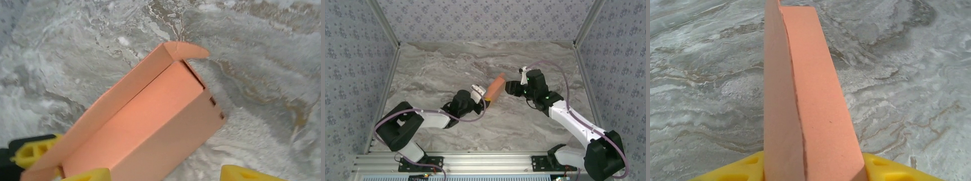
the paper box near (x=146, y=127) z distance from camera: 7 in.
